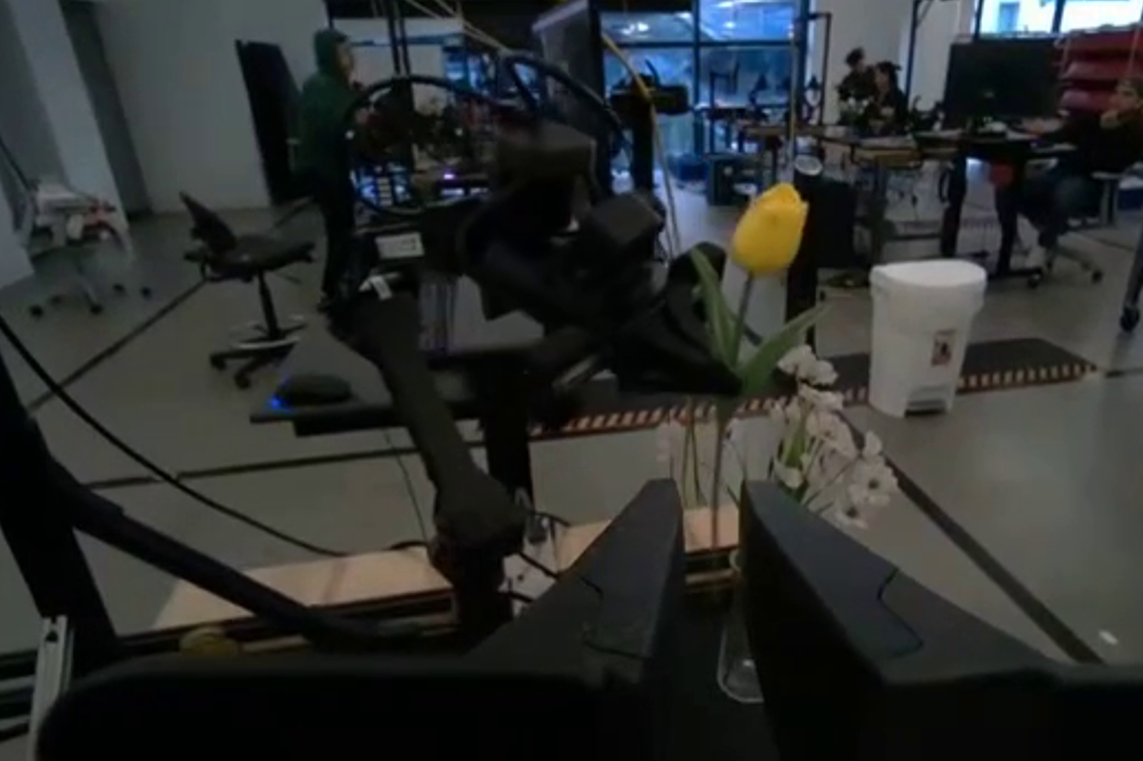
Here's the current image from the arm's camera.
Estimate the width of the white bin near [927, 293]: is it below 200 mm?
No

In this photo, which way must the leaf near [759, 379] travel vertically to reach the yellow tulip near [774, 220]: up or down?
Up

To reach where the white bin near [927, 293] sits, must the yellow tulip near [774, 220] move closer to the camera or farther from the camera?
Farther

